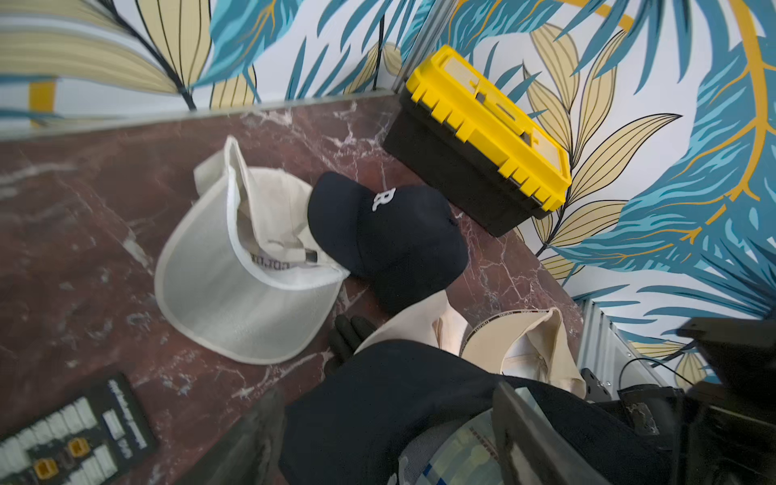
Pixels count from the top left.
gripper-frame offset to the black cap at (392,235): right by 0.6 centimetres; down by 6.8 centimetres; forward by 26.4 centimetres
